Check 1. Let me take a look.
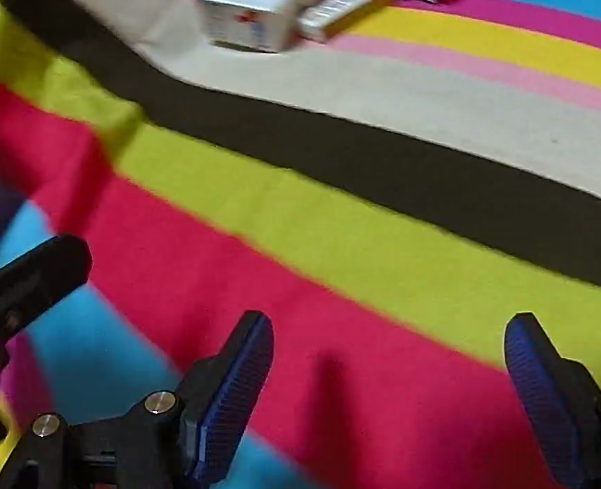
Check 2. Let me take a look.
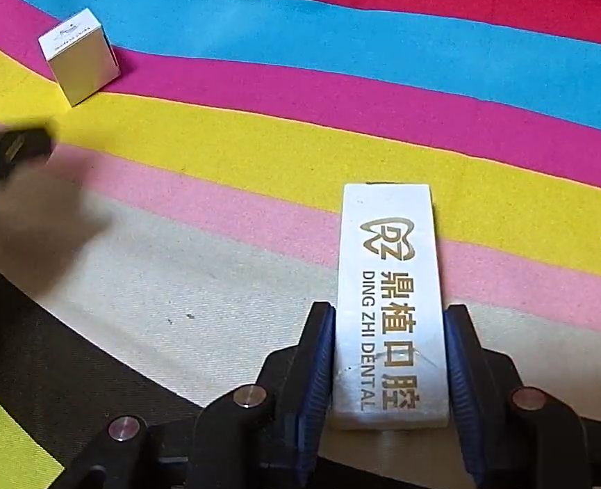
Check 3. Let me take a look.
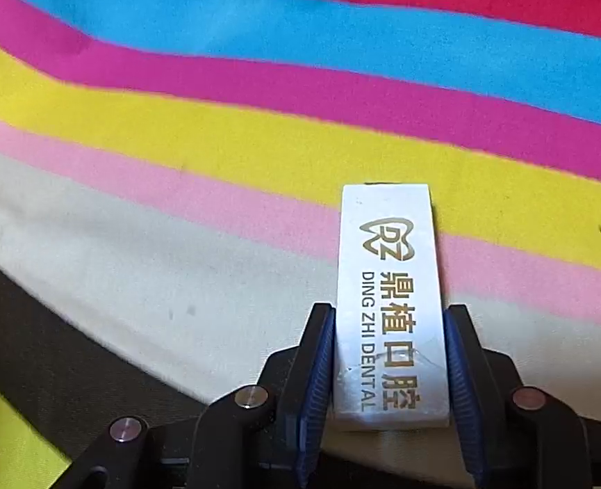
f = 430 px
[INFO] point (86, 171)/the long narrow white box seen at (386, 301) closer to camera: The long narrow white box seen at (386, 301).
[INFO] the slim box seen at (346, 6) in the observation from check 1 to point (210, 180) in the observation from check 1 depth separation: 4.1 cm.
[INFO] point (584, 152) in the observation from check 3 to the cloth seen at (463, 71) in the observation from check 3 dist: 7.0 cm.
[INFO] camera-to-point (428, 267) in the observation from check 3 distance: 12.2 cm.
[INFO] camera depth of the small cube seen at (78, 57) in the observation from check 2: 20.1 cm.
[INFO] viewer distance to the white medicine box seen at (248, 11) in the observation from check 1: 24.8 cm.
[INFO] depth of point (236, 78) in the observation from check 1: 26.0 cm.
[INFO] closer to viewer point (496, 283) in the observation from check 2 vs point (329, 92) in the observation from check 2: Point (496, 283) in the observation from check 2.
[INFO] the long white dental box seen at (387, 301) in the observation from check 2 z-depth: 11.8 cm.
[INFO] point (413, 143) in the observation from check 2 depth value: 16.0 cm.
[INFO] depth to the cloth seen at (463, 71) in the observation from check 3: 17.7 cm.
